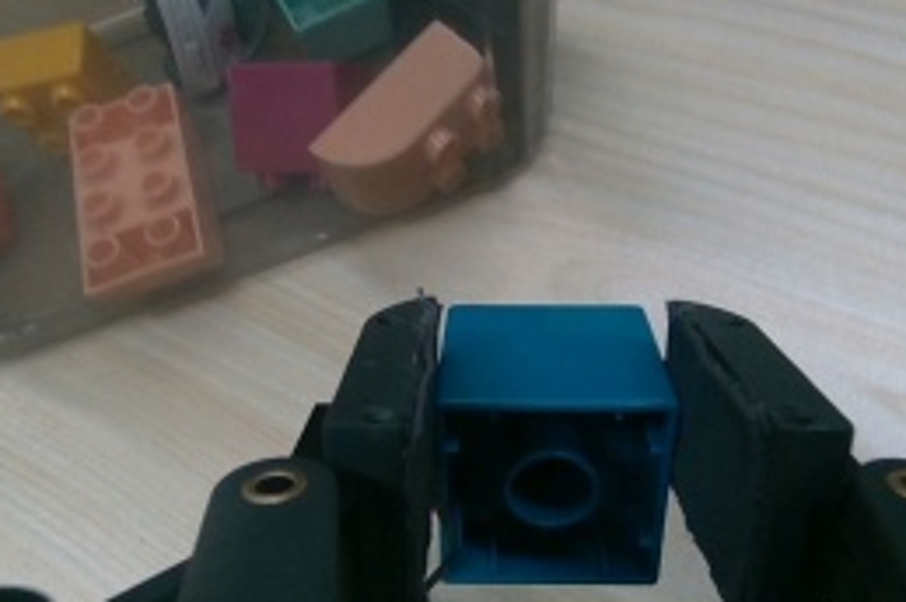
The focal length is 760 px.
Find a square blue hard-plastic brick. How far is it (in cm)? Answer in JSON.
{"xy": [554, 432], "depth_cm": 9.2}
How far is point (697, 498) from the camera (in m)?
0.087
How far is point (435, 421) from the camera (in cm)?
8.8
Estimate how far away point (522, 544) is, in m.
0.097
